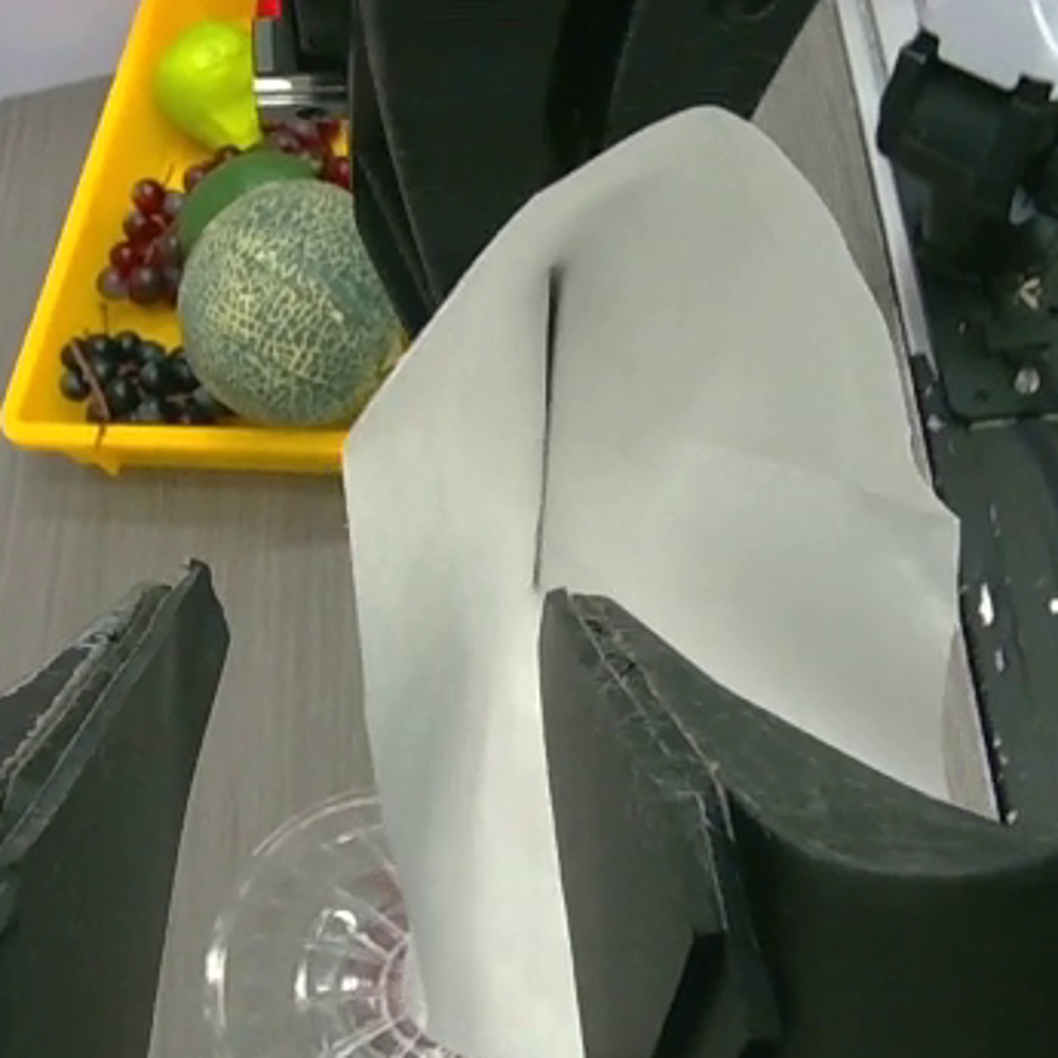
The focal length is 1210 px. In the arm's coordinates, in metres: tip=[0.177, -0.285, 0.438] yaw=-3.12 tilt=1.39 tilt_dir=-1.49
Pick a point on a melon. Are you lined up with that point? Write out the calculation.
Melon: at (292, 332)
Where the gripper would land, going straight down: (702, 969)
Offset right in the image ≈ -0.135 m
Offset up in the image ≈ 0.257 m
Image right, in the arm's axes = (cos(yaw), sin(yaw)) = (cos(-3.12), sin(-3.12)) = (-1.000, -0.022)
Image up, in the arm's axes = (-sin(yaw), cos(yaw)) = (0.022, -1.000)
Move = offset right * image right + offset up * image up = -0.135 * (-1.000, -0.022) + 0.257 * (0.022, -1.000) = (0.141, -0.254) m
New position = tip + move = (0.177, -0.285) + (0.141, -0.254) = (0.318, -0.539) m
Length of the move = sqrt(0.141^2 + (-0.254)^2) = 0.291 m
Lined up (within 0.02 m)? 0.291 >= 0.02, so no
